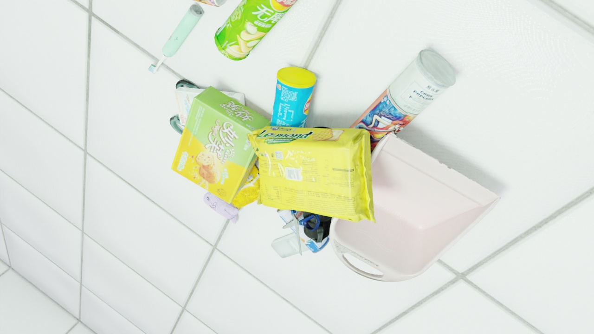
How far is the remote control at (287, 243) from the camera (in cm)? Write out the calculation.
Opposite edges: (273, 249), (301, 239)
Physical size across the line of sight ≈ 7.5 cm
Size in the image = √((301 - 273)² + (249 - 239)²) = 30 px
Focal length ≈ 430 px
Depth = focal length × physical size / size in the image = 430 × 7.5 / 30 = 107.5 cm
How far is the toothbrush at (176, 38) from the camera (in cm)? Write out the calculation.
Opposite edges: (199, 5), (152, 73)
Physical size across the line of sight ≈ 17.1 cm
Size in the image = √((199 - 152)² + (73 - 5)²) = 83 px
Depth = focal length × physical size / size in the image = 430 × 17.1 / 83 = 88.6 cm
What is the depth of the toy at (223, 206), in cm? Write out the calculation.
Opposite edges: (204, 195), (238, 218)
Physical size across the line of sight ≈ 10.8 cm
Size in the image = √((238 - 204)² + (218 - 195)²) = 41 px
Depth = focal length × physical size / size in the image = 430 × 10.8 / 41 = 113.3 cm
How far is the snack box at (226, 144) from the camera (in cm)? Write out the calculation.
Opposite edges: (240, 102), (194, 183)
Physical size across the line of sight ≈ 19.8 cm
Size in the image = √((240 - 194)² + (183 - 102)²) = 93 px
Depth = focal length × physical size / size in the image = 430 × 19.8 / 93 = 91.5 cm
